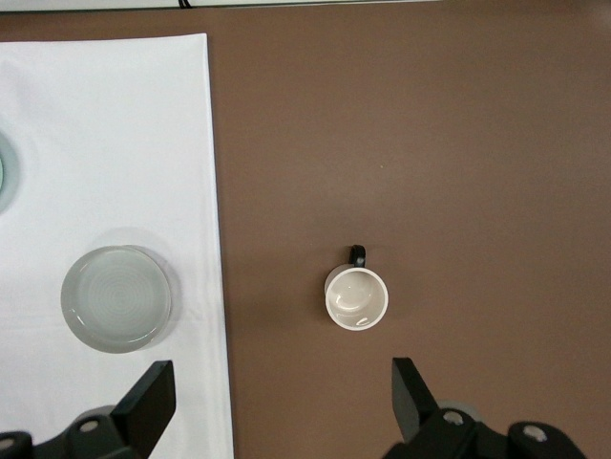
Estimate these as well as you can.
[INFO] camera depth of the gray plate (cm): 63.1
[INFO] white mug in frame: Yes.
